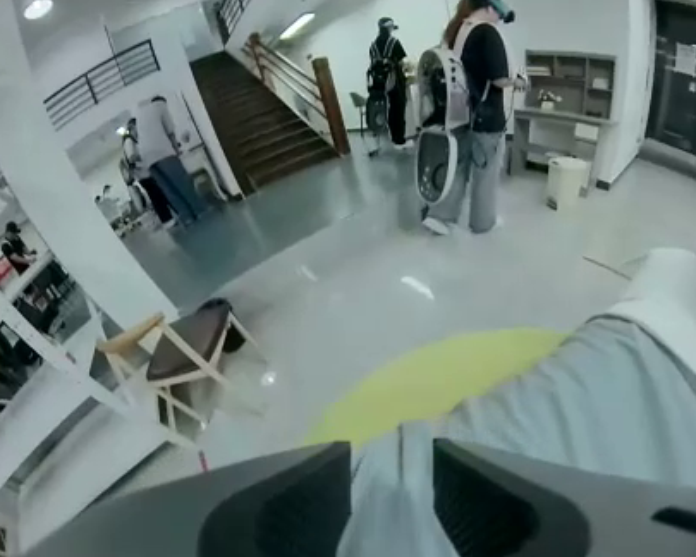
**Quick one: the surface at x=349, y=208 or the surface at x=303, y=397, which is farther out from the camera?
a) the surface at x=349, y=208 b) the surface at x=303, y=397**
a)

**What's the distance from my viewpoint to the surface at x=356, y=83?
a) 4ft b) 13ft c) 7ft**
b)

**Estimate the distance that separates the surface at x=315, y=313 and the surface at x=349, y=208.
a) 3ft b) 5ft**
a)

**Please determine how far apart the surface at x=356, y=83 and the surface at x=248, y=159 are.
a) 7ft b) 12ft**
a)

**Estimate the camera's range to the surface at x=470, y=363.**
1ft

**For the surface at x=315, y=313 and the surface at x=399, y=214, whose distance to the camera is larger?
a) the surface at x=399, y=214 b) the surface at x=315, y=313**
a)

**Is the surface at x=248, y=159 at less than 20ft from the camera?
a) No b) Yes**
b)

